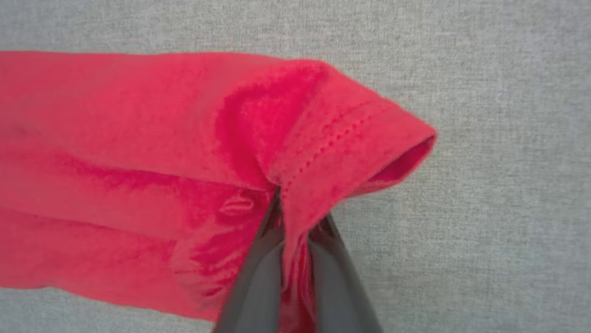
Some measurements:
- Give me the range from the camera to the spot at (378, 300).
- Around 5.2 inches.
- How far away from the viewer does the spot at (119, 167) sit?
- It's 5.4 inches away.
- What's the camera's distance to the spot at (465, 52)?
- The spot at (465, 52) sits about 4.9 inches away.
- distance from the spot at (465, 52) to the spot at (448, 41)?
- About 0.3 inches.
